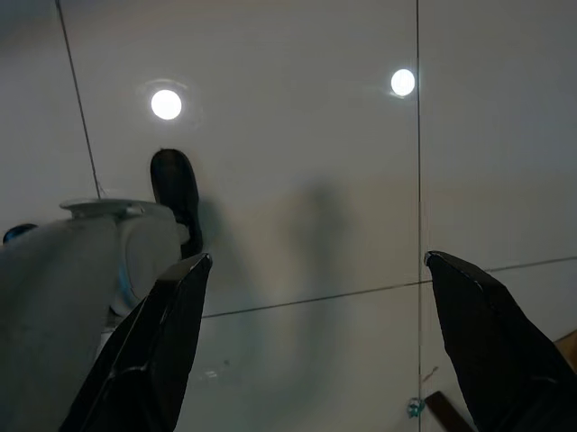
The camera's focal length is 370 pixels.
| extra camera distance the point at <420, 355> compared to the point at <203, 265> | 62 centimeters |
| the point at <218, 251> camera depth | 61 centimeters |
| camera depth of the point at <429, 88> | 67 centimeters |
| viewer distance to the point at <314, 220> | 64 centimeters |
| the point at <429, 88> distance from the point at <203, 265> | 67 centimeters |
